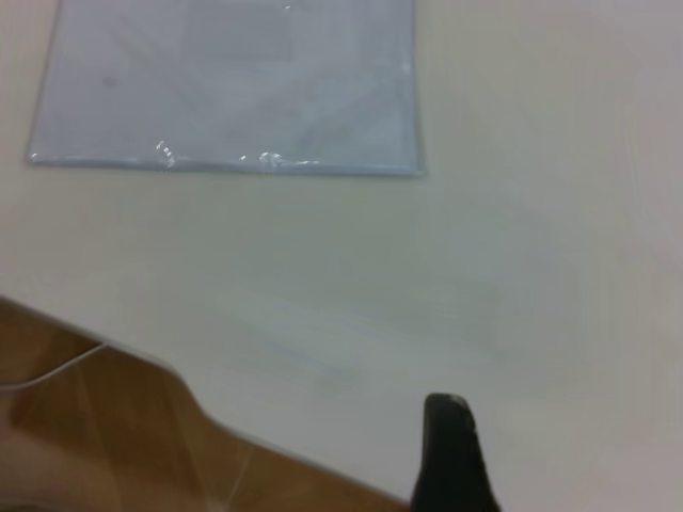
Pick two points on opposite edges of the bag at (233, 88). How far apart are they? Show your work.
Real size: about 31.8 cm
Edge pixels: (42, 88), (415, 88)
Size in the image = 415 - 42 = 373 px
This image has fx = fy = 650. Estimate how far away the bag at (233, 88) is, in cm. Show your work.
Depth = focal length * real size / size in the image = 650 * 31.8 / 373 = 55.4 cm
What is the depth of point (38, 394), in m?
1.121
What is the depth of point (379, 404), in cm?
45.8
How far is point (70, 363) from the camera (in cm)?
114.8
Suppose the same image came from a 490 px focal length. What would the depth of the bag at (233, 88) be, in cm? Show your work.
Depth = focal length * real size / size in the image = 490 * 31.8 / 373 = 41.8 cm
